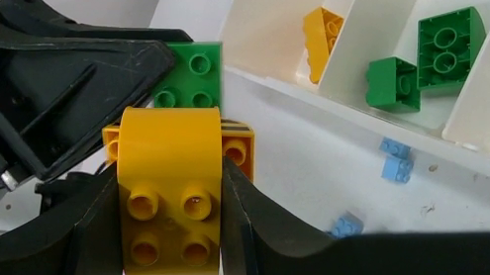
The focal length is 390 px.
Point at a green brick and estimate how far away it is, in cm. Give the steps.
Location: (453, 36)
Edges: (451, 12), (451, 91)
Size in the image = 91 - 12 = 79 px
Actual size ≈ 4.9 cm
Depth = focal length · actual size / size in the image = 390 · 4.9 / 79 = 24.2 cm
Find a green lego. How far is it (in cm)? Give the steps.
Location: (391, 77)
Edges: (393, 56), (393, 111)
Size in the image = 111 - 56 = 55 px
Actual size ≈ 3.6 cm
Depth = focal length · actual size / size in the image = 390 · 3.6 / 55 = 25.5 cm
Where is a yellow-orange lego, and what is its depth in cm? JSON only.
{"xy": [169, 151], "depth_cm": 11.8}
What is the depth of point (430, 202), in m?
0.25
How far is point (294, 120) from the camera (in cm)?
36.4
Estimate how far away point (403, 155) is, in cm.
26.5
